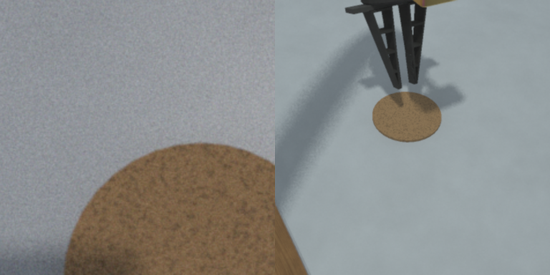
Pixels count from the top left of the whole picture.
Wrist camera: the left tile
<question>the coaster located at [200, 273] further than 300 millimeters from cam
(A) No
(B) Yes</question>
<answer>(A) No</answer>
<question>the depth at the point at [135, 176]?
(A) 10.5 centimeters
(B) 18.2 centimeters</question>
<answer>(B) 18.2 centimeters</answer>
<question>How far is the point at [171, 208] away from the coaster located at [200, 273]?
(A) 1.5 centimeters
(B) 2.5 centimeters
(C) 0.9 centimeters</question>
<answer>(B) 2.5 centimeters</answer>
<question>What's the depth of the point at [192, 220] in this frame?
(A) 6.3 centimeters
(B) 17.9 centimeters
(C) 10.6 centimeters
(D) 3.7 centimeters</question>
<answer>(B) 17.9 centimeters</answer>
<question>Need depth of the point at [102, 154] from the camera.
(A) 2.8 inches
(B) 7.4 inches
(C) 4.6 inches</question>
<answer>(B) 7.4 inches</answer>
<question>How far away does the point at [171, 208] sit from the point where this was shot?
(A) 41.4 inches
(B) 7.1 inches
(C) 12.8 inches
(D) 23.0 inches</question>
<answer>(B) 7.1 inches</answer>
